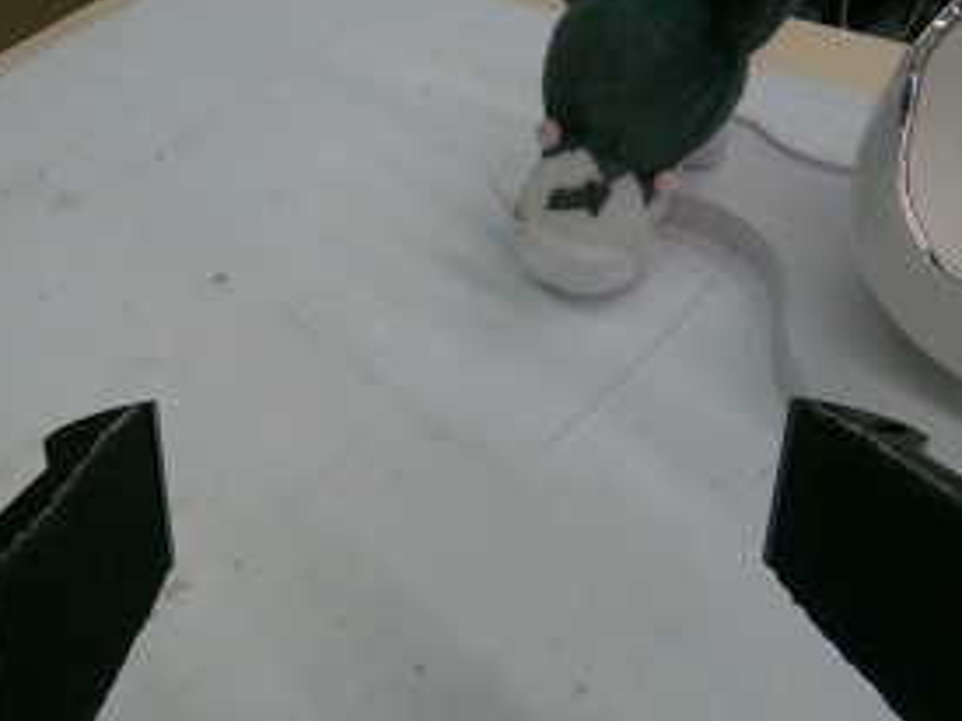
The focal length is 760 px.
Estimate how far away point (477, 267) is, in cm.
30.3
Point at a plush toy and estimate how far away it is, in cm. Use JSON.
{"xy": [648, 50], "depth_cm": 22.2}
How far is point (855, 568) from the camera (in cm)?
8.6
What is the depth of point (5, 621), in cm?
6.6
